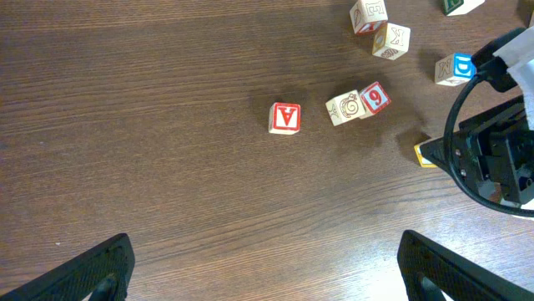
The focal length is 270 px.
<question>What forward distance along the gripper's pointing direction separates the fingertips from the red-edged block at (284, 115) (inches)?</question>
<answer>8.3 in.</answer>
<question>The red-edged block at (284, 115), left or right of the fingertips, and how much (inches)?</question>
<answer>Right: 0.7 in.</answer>
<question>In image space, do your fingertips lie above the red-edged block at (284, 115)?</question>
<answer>No.</answer>
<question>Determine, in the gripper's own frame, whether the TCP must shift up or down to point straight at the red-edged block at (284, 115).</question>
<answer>Down.</answer>
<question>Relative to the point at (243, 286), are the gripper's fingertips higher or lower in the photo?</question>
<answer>Higher.</answer>
